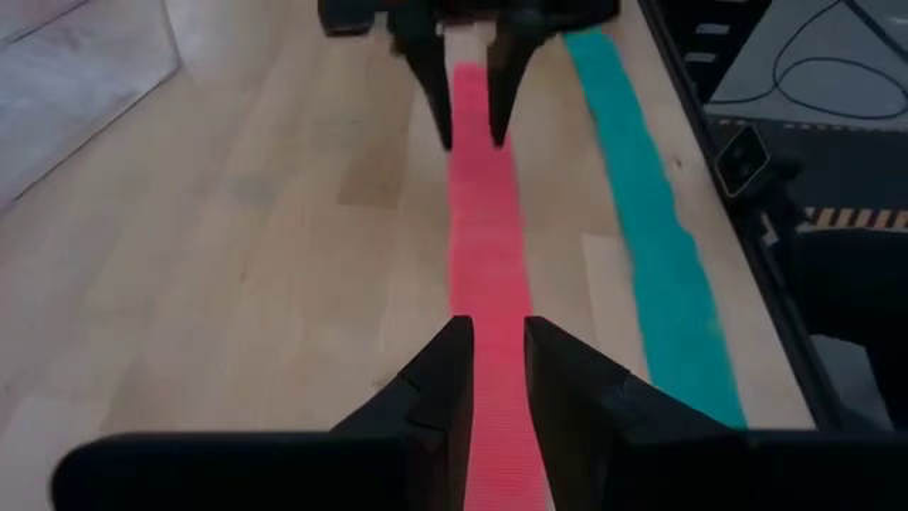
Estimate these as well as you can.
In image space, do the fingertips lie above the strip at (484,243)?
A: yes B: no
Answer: B
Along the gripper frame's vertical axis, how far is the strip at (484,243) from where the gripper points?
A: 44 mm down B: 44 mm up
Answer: A
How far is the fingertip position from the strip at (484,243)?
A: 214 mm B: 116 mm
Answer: A
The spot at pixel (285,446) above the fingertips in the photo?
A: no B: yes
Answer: A
